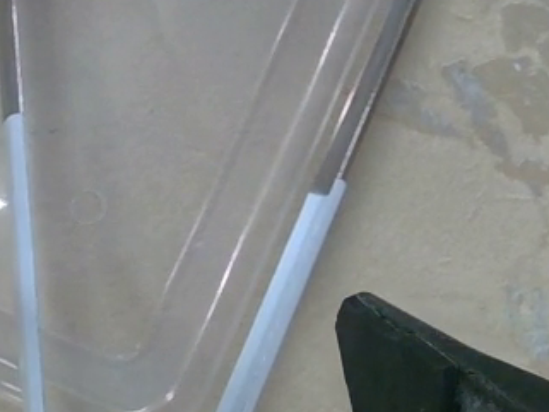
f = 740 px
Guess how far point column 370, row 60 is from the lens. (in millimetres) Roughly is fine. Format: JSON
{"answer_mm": 236}
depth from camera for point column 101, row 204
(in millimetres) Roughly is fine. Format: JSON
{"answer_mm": 211}
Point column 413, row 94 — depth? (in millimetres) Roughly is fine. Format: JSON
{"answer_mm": 237}
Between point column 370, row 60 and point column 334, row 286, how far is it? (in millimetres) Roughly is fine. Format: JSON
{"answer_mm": 70}
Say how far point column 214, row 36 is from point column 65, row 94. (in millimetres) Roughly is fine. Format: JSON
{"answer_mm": 48}
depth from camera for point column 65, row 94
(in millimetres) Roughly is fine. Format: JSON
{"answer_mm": 213}
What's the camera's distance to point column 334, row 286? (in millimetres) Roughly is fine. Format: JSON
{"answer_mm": 224}
